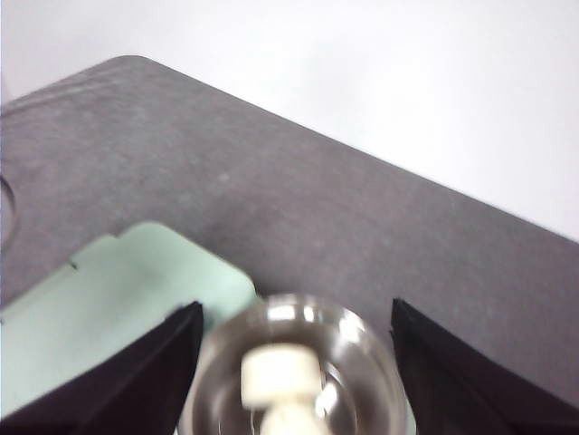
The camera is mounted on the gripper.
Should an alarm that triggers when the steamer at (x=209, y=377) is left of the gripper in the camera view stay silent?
no
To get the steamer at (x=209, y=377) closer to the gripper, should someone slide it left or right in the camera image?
right
